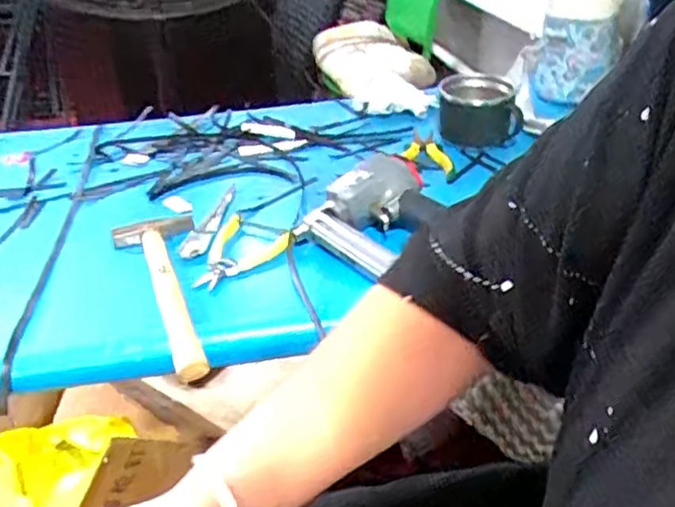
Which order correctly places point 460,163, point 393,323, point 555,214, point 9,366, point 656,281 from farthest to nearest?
point 460,163, point 9,366, point 393,323, point 555,214, point 656,281

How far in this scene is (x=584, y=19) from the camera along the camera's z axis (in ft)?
3.075

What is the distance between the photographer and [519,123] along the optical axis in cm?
90.2

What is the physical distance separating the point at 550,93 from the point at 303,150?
0.414 m

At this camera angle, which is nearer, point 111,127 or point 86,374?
point 86,374

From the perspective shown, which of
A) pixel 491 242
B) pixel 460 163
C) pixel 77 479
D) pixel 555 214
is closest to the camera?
pixel 555 214

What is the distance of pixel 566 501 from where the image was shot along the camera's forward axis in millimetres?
259

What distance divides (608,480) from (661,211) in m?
0.109

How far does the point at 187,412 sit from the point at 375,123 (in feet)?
1.756

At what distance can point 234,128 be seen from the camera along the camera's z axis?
39.72 inches

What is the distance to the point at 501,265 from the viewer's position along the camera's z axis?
342mm

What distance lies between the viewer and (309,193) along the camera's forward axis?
83.8 cm

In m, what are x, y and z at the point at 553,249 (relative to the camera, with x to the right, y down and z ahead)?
(0.108, -0.002, 0.314)

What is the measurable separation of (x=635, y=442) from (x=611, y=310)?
60 millimetres

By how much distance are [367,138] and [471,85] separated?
17.3 centimetres

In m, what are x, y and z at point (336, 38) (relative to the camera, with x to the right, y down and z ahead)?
(-0.002, -0.642, 1.883)

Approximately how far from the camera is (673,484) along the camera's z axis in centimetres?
21.7

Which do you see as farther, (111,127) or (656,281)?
(111,127)

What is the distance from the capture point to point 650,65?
26.3 centimetres

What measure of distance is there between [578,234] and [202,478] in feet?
0.774

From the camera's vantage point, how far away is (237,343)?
0.606 m

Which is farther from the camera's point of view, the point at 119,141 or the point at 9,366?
the point at 119,141

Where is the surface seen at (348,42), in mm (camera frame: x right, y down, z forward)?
(33, -636, 1898)
